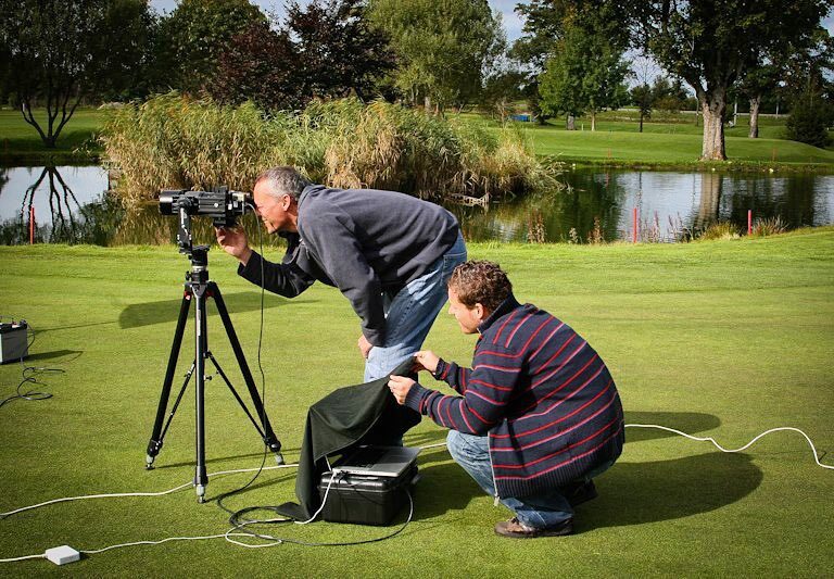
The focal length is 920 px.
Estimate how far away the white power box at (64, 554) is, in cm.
383.8
